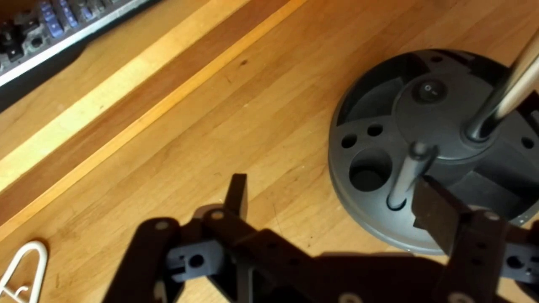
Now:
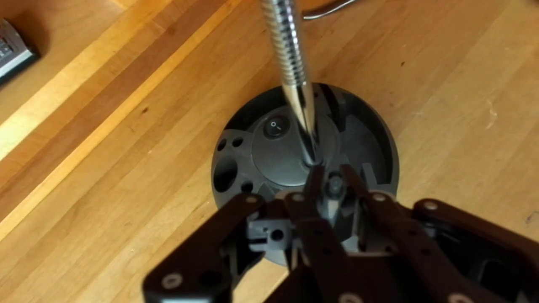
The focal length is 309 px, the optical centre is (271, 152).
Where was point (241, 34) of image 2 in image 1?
out of view
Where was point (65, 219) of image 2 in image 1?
[155, 158]
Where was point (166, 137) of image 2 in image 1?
[264, 93]
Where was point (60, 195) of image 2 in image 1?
[152, 134]
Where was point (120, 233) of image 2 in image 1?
[209, 181]
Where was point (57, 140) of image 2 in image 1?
[156, 79]
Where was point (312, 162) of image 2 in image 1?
[478, 137]
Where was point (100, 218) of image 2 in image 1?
[190, 163]
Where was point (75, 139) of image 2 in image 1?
[174, 81]
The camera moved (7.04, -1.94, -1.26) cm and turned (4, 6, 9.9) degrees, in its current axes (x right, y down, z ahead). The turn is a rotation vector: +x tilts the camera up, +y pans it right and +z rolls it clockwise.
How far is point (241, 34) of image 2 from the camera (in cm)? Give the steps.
Match in image 1: out of view, so can't triangulate
Depth ≈ 40.4 cm
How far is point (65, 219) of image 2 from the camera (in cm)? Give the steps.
Match in image 1: (155, 158)
Lens distortion: small
Without the rotation = (155, 158) rotated by (-4, -6, -9.9) degrees = (121, 204)
Shift in x = 121 − 65 = 56 px
Pixels from centre = 121 − 271 = -150 px
Depth = (focal length × move right − pixels from centre × move ahead) / shift = (309 × 7.04 − (-150) × (-1.26)) / 56 = (2175.36 − 189) / 56 = 1986.36 / 56 = 35.5 cm
